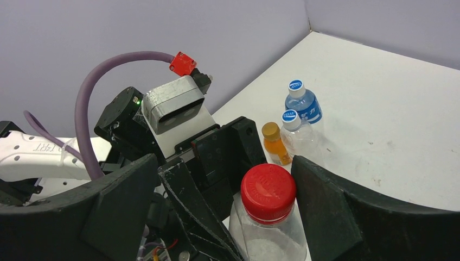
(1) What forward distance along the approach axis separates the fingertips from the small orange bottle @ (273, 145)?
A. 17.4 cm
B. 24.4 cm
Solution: B
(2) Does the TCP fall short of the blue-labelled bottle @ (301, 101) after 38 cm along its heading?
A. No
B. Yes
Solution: A
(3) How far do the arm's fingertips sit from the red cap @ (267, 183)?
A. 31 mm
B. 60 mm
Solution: A
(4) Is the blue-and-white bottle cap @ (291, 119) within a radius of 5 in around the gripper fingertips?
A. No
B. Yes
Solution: A
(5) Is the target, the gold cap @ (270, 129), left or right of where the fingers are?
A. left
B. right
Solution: B
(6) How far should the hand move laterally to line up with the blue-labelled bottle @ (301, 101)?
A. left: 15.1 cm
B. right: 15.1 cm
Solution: B
